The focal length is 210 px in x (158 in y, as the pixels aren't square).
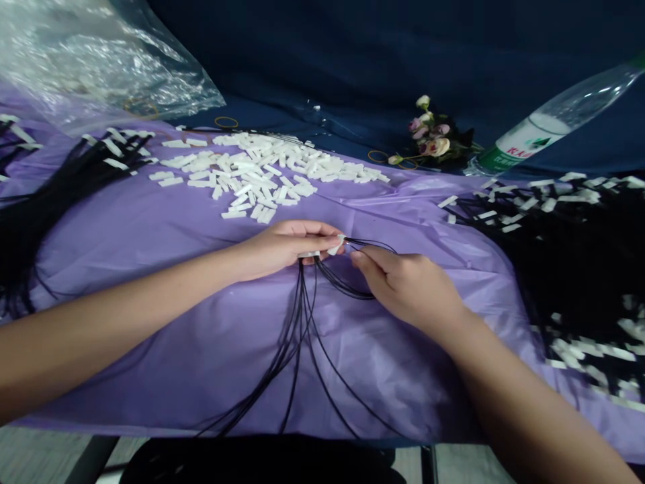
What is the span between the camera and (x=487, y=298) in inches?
11.01

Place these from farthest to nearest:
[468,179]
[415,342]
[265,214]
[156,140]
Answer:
1. [468,179]
2. [156,140]
3. [265,214]
4. [415,342]

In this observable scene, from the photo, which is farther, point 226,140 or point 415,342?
point 226,140

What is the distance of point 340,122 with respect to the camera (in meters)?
0.43

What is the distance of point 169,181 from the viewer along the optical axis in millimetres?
280

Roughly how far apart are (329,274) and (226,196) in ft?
0.67

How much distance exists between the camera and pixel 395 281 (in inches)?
7.66

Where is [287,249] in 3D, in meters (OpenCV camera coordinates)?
(-0.034, 0.009, 0.199)

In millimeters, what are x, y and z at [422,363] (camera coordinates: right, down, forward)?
(102, 165, 225)

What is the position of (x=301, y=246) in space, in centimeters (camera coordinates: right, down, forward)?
(-2.1, 0.5, 20.6)

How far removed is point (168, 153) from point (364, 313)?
0.41 meters

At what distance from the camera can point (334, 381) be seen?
0.20 m

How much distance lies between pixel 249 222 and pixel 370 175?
0.773 ft

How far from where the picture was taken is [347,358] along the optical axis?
0.688ft

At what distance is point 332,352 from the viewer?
210mm

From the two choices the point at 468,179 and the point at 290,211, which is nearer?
the point at 290,211

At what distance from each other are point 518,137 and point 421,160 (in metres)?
0.14

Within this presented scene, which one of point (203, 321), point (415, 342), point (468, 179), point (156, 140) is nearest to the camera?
point (203, 321)

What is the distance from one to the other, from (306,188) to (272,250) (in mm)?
179

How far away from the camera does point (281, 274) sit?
24.4 centimetres

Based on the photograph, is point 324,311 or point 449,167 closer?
point 324,311

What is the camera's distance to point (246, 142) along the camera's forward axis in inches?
13.58

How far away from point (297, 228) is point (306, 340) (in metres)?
0.15
